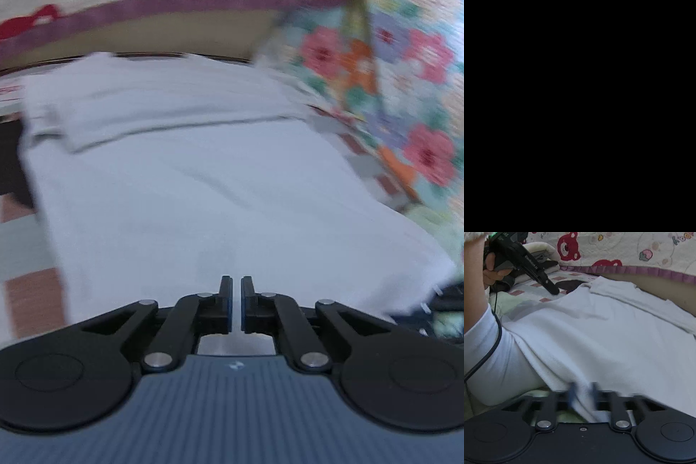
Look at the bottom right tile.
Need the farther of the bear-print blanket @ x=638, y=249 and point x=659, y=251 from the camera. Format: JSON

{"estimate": "bear-print blanket @ x=638, y=249"}

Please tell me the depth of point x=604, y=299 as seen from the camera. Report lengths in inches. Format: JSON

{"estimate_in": 17.6}

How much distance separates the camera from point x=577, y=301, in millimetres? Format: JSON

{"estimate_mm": 429}

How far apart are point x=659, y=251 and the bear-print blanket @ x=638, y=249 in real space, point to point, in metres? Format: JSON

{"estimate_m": 0.111}

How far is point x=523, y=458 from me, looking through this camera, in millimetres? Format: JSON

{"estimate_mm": 32}

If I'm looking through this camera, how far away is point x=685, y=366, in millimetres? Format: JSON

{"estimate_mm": 231}

